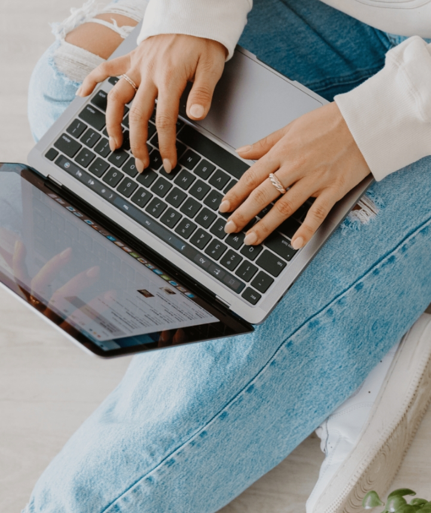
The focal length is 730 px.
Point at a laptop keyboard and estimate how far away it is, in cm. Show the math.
Pixel: (177, 197)
Endpoints: (70, 124), (281, 269)
Size in pixels = √((281 − 70)² + (269 − 124)²) = 256 px
True size ≈ 26.7 cm
Depth = focal length × true size ÷ size in pixels = 730 × 26.7 ÷ 256 = 76.1 cm
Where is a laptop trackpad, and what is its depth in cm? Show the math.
Pixel: (253, 102)
Endpoints: (182, 114), (322, 102)
Size in pixels = √((322 − 182)² + (114 − 102)²) = 141 px
True size ≈ 14.8 cm
Depth = focal length × true size ÷ size in pixels = 730 × 14.8 ÷ 141 = 76.6 cm
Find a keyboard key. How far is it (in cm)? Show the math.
Pixel: (213, 152)
Endpoints: (181, 130), (244, 173)
Size in pixels = √((244 − 181)² + (173 − 130)²) = 76 px
True size ≈ 7.9 cm
Depth = focal length × true size ÷ size in pixels = 730 × 7.9 ÷ 76 = 75.9 cm
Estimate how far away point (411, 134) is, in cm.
73.0
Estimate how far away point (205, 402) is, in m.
0.787
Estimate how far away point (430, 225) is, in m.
0.775
